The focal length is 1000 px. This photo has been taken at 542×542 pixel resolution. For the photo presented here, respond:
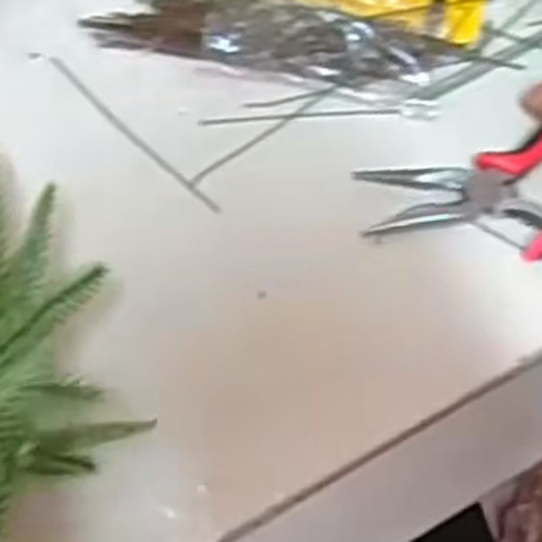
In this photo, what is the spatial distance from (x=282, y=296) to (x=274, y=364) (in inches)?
0.96

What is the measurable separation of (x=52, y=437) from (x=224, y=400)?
0.199ft

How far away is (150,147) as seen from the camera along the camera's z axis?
0.366 metres

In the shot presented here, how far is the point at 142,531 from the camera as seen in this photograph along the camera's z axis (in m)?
0.315

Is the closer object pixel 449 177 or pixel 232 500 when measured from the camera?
pixel 232 500

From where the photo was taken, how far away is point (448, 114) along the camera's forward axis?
0.380 m

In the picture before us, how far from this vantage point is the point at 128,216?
0.355 meters

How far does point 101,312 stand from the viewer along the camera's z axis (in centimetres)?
34.0

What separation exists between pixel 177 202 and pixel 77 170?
3.8cm

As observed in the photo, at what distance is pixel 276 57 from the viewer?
378 millimetres

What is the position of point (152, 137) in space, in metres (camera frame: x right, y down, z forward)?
(-0.044, -0.049, 0.367)

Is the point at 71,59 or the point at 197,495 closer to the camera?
the point at 197,495

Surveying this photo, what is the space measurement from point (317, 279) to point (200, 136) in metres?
0.069

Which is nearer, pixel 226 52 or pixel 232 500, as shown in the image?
pixel 232 500

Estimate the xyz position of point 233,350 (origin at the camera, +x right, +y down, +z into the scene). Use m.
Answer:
(-0.013, 0.027, 0.341)

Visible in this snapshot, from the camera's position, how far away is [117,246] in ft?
1.149

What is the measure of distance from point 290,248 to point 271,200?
0.019 meters

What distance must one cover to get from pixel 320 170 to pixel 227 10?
0.238 feet

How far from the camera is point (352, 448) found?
1.092ft

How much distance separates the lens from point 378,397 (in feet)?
1.122

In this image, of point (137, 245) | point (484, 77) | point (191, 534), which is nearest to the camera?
point (191, 534)

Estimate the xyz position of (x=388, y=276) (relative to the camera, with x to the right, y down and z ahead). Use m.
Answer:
(0.041, 0.002, 0.357)

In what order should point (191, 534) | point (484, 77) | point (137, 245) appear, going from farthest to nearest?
point (484, 77) → point (137, 245) → point (191, 534)
